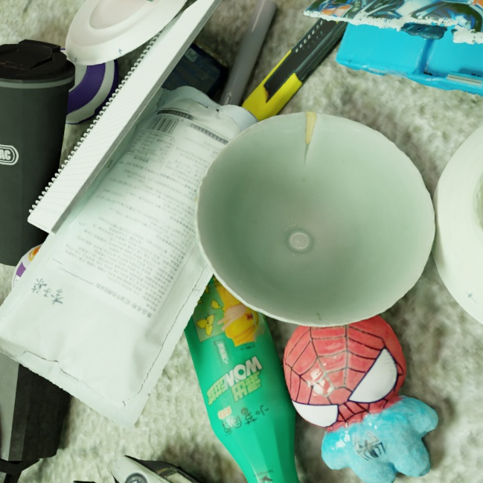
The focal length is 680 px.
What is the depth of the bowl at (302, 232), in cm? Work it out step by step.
Opposite edges: (196, 219), (435, 219)
Real size ≈ 18.2 cm
Size in pixels = 435 - 196 = 239 px
Distance = focal length × real size / size in pixels = 680 × 18.2 / 239 = 51.8 cm
